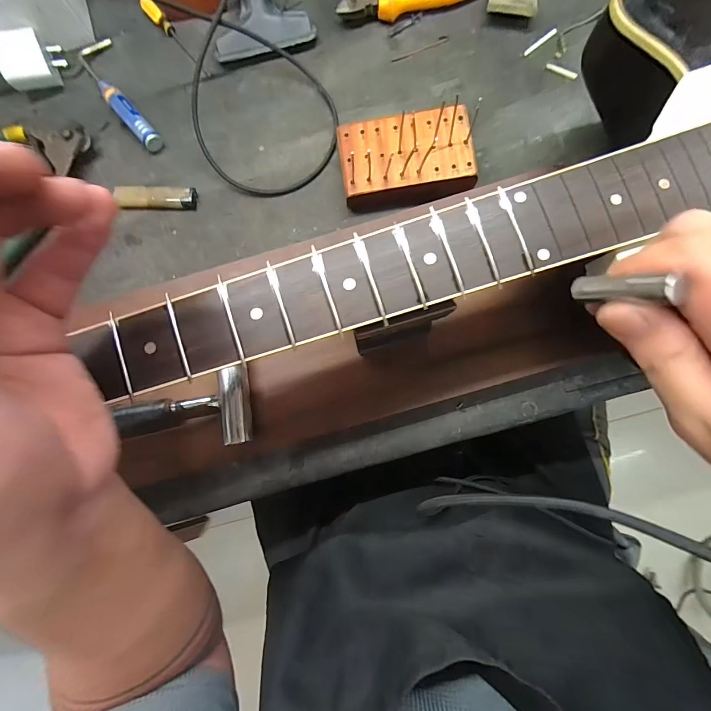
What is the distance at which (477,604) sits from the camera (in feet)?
0.837

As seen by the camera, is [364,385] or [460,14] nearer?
[364,385]

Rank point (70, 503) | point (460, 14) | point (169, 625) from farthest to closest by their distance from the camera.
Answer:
1. point (460, 14)
2. point (169, 625)
3. point (70, 503)

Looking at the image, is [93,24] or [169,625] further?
[93,24]

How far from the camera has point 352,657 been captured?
222 millimetres

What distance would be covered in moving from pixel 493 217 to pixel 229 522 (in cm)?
114.7

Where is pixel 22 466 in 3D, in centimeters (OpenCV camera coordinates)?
(-11.1, 3.7, 11.5)

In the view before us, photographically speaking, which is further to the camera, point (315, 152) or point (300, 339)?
point (315, 152)

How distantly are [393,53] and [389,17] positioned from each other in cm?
3.5

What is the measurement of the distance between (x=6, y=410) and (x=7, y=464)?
1.8 cm

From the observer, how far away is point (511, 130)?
13.52 inches

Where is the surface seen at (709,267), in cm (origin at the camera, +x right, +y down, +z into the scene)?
(13.0, -3.2, 12.7)

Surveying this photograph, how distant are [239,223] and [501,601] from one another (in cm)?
39.5

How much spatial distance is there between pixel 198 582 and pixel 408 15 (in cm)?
56.7

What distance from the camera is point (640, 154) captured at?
0.205 m

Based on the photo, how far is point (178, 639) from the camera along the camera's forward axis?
25.0 cm

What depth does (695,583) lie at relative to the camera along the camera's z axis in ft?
2.948

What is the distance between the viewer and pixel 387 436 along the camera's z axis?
0.315 m

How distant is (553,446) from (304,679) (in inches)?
14.31

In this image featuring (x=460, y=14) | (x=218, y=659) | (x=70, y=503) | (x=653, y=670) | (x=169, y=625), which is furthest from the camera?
(x=460, y=14)

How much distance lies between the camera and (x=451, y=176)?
1.028ft

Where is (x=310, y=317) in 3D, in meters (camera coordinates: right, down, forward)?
(-0.025, -0.021, 0.193)

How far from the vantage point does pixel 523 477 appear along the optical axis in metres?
0.429
